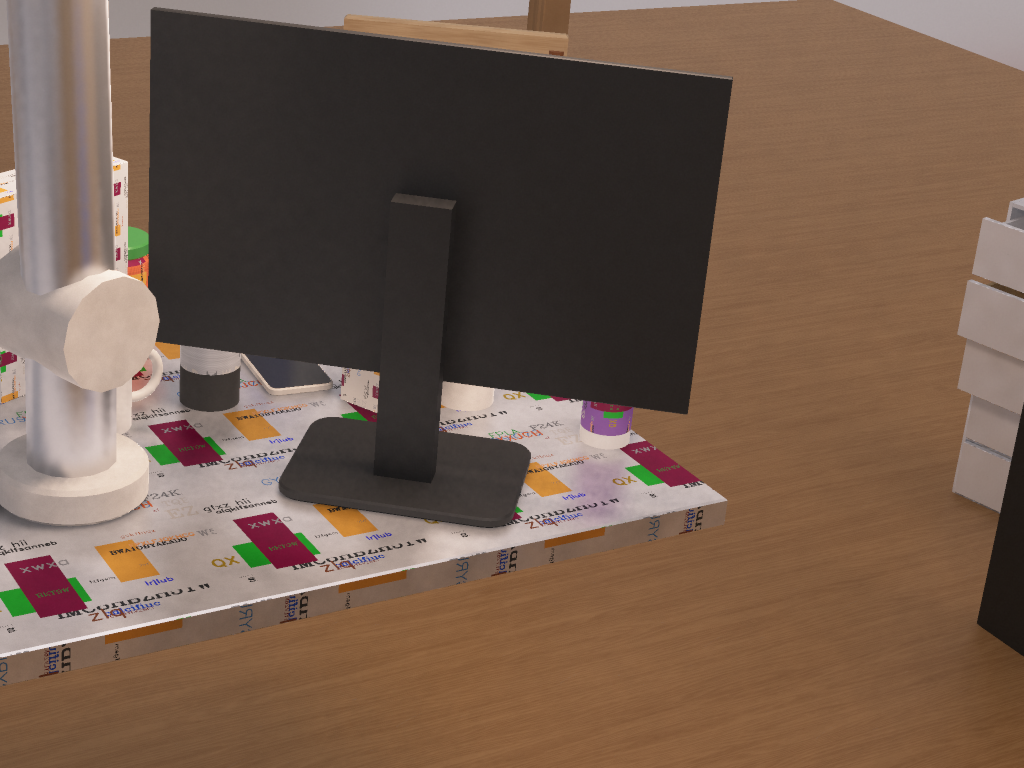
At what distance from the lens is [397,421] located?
178.4 centimetres

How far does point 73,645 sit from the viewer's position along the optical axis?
5.019ft

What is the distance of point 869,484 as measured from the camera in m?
3.92

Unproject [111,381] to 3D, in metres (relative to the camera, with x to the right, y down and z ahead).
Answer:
(-0.345, -0.002, 1.665)

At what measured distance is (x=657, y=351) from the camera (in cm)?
174.8

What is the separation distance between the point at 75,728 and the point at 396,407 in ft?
4.48

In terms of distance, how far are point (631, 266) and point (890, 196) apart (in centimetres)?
412.1

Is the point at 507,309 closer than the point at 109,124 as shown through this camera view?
No

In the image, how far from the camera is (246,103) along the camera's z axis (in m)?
1.71

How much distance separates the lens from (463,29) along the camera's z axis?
3.61 m

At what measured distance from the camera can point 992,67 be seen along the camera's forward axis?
7256 mm

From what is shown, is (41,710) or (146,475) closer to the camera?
(146,475)

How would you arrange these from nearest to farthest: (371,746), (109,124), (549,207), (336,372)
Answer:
(109,124) < (549,207) < (336,372) < (371,746)

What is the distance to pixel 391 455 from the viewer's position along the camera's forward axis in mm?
1798

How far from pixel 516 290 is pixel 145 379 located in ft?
1.50

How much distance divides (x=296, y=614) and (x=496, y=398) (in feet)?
1.49

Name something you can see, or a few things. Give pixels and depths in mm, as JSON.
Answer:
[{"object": "monitor", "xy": [429, 235], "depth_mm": 1707}]

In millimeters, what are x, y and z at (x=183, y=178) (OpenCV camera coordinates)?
(-297, -186, 1747)
